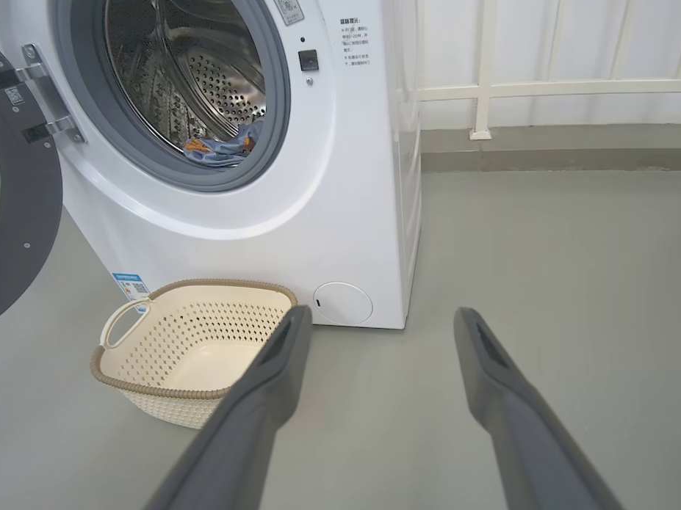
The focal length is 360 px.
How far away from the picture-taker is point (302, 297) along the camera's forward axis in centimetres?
62.3

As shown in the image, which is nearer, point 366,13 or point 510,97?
point 366,13

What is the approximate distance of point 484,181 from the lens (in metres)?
1.093

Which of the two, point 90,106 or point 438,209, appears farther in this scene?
point 438,209

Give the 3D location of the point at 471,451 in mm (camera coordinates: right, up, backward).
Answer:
(169, -255, -452)

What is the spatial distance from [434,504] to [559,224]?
70.6 cm

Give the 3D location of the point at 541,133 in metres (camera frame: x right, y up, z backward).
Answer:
(0.665, 0.406, -1.150)

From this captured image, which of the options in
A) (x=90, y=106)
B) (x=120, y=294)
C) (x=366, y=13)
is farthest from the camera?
(x=120, y=294)

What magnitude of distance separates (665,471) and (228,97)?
0.920 metres

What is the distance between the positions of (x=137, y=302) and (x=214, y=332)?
141 mm

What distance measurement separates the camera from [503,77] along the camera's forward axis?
3.516 ft

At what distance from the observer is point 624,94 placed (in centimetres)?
104.9

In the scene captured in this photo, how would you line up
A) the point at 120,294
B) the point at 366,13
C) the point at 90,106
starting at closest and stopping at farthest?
1. the point at 366,13
2. the point at 90,106
3. the point at 120,294

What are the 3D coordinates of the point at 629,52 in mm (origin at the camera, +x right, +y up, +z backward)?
(820, 580, -945)

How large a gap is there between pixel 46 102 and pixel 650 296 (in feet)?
3.295

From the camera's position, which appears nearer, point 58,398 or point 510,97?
point 58,398

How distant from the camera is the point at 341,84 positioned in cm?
40.2

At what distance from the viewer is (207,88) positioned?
2.449 feet

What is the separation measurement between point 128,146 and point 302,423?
0.476 m

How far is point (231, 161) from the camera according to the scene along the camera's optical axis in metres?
0.600

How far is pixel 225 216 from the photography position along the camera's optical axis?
0.580 m

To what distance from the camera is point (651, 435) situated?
1.382ft

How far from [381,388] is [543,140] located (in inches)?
39.19
